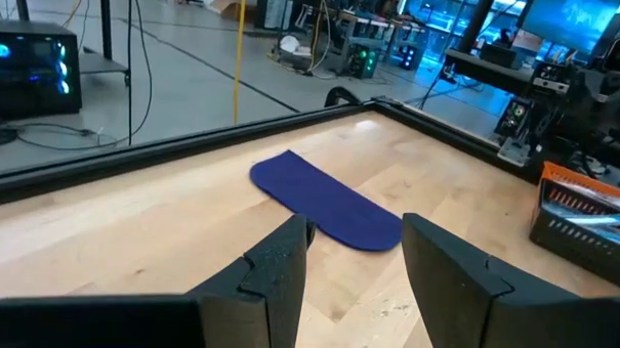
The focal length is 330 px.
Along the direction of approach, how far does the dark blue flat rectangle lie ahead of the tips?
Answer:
Something like 0.251 m.
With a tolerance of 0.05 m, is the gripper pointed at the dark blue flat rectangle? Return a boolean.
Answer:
false
